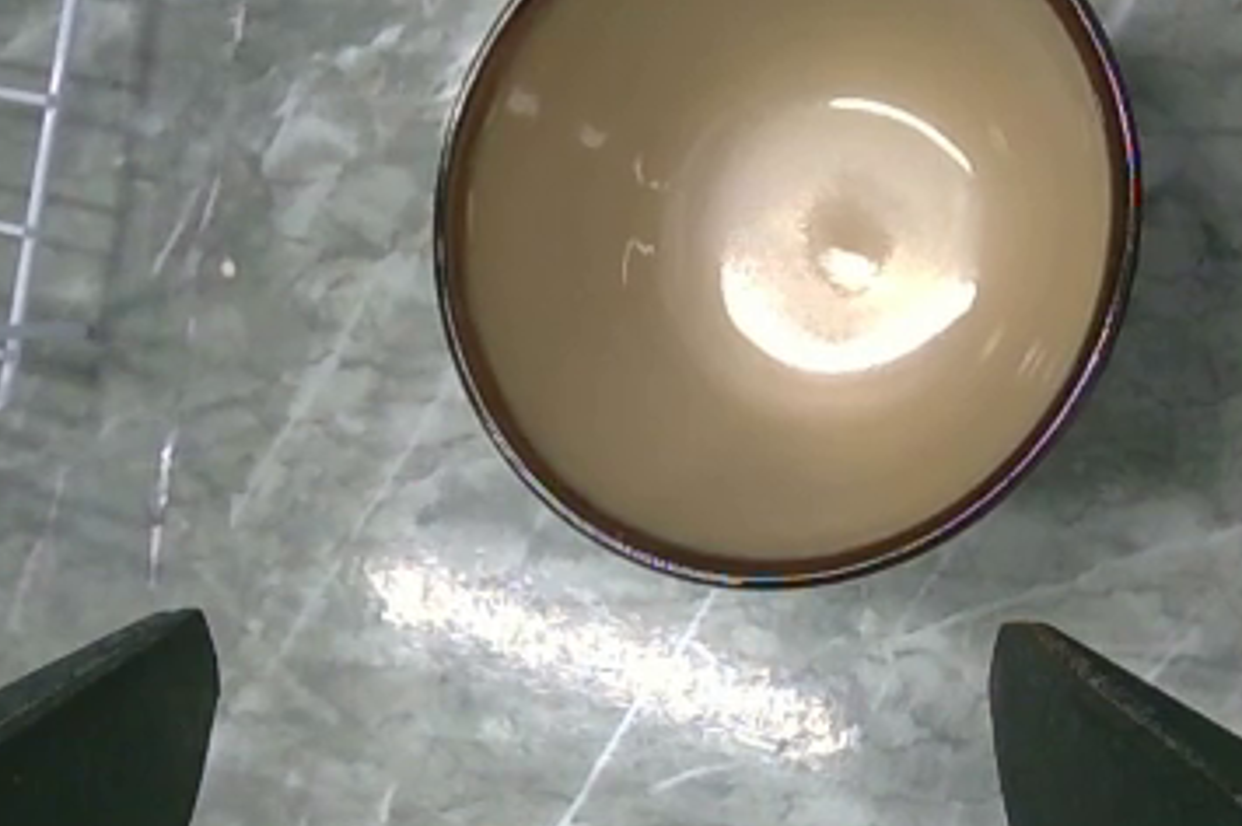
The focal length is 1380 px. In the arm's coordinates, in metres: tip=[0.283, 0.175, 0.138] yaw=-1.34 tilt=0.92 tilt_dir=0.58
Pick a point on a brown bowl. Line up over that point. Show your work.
Brown bowl: at (792, 204)
Where the gripper would land: (791, 589)
Offset right in the picture ≈ -0.015 m
Offset up in the picture ≈ 0.066 m
Picture right, in the arm's axes = (cos(yaw), sin(yaw)) = (cos(-1.34), sin(-1.34)) = (0.229, -0.973)
Picture up, in the arm's axes = (-sin(yaw), cos(yaw)) = (0.973, 0.229)
Move = offset right · picture right + offset up · picture up = -0.015 · (0.229, -0.973) + 0.066 · (0.973, 0.229) = (0.061, 0.030) m
Goal = tip + move = (0.283, 0.175) + (0.061, 0.030) = (0.344, 0.205) m
Distance to move = √(0.061² + 0.030²) = 0.068 m
Lined up before moving (within 0.02 m)? 0.068 ≥ 0.02, so no
